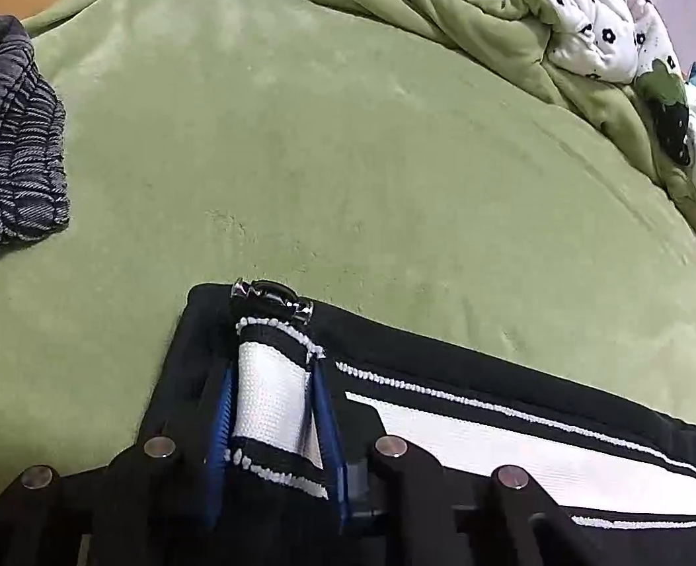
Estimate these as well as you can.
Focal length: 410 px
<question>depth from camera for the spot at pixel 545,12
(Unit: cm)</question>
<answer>About 48.3 cm from the camera.</answer>
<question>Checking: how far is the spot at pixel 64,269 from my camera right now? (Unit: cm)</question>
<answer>About 13.7 cm.</answer>
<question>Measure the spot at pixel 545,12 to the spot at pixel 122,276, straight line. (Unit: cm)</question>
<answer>Around 68.0 cm, point to point.</answer>
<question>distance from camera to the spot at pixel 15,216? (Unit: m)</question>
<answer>About 0.125 m.</answer>
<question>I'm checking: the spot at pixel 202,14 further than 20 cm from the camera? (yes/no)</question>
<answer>yes</answer>
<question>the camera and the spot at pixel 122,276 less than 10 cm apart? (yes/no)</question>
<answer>no</answer>
